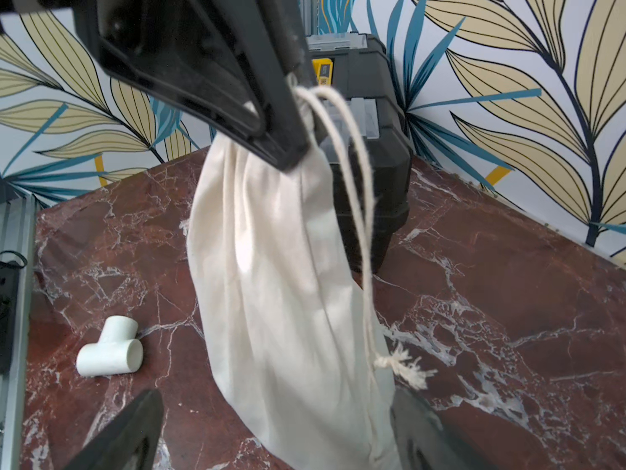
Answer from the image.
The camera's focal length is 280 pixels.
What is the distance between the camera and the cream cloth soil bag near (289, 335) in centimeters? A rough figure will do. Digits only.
12

